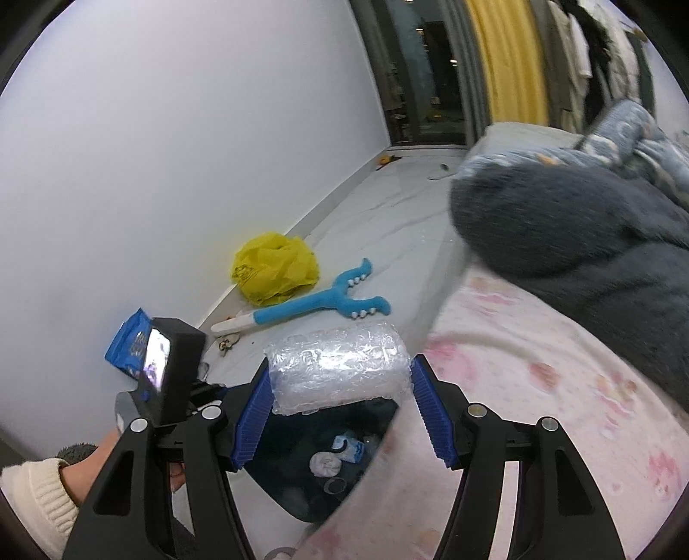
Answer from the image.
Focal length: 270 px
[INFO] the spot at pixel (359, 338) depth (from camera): 11.8 cm
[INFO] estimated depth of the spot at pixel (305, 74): 108.2 cm
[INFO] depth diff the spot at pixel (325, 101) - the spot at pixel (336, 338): 115.8 cm
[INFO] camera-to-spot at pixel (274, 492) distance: 48.7 cm
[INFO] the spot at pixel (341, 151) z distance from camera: 151.4 cm
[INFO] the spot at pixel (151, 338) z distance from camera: 19.2 cm
